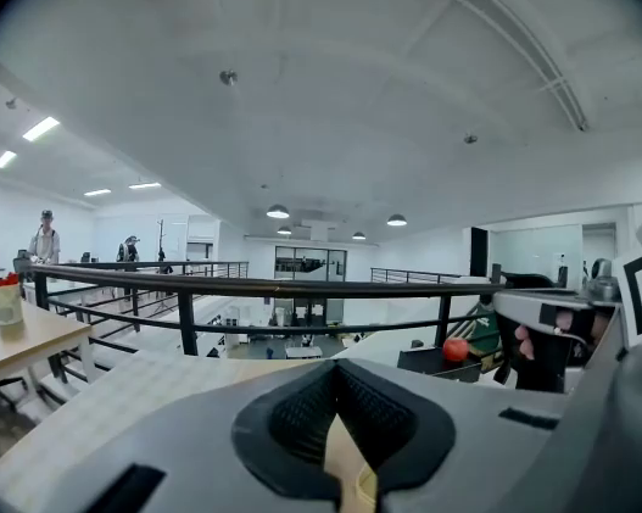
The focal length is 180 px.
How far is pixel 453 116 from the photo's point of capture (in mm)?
2126

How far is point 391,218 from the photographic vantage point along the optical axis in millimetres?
4483

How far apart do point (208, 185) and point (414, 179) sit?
466.4 cm

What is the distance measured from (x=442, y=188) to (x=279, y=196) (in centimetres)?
447.9

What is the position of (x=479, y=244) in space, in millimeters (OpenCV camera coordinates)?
(4160, -382, 3913)

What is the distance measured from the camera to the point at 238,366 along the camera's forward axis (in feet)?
1.696

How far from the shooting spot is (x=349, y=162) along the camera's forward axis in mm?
3843

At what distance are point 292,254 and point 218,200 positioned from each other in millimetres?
3517

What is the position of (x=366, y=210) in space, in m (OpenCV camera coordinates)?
(1.536, -1.609, 6.151)

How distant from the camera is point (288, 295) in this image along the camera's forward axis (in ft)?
2.609

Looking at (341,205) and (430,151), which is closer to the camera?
(430,151)

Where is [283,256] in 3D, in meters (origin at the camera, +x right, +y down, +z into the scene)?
(-1.432, -0.007, 6.929)

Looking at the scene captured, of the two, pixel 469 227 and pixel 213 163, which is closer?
pixel 213 163

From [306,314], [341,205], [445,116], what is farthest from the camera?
[306,314]

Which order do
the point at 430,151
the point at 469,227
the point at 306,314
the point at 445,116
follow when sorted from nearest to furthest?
the point at 445,116
the point at 430,151
the point at 469,227
the point at 306,314

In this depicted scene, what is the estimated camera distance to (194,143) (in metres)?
2.405

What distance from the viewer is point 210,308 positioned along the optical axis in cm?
356.8

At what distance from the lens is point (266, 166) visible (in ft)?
12.813

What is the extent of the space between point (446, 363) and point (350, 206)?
6000 mm

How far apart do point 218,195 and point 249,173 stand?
2.899 feet

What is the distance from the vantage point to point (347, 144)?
3.262 metres

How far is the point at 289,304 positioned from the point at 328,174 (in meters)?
5.529

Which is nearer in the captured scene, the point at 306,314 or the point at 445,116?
the point at 445,116
